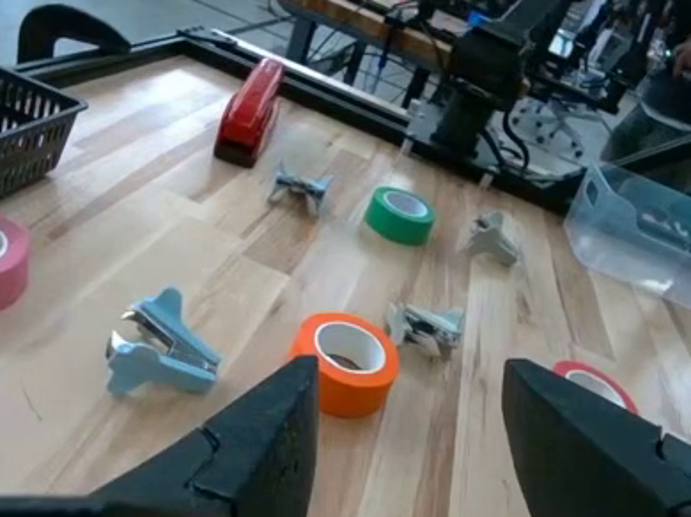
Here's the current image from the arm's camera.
The light-blue staple remover at column 170, row 358 right of jaws?
Answer: No
Pretend the robot grabs the green tape roll at column 399, row 211 and brings it to the light-blue staple remover at column 170, row 358. Does the gripper carry it left or right in the frame?
Answer: left
To get the light-blue staple remover at column 170, row 358 over to the green tape roll at column 399, row 211, would it have to move closer to the camera or farther from the camera?
Answer: farther
The green tape roll at column 399, row 211 won't move. To reach it, does the light-blue staple remover at column 170, row 358 go up or down in the image?
Answer: up
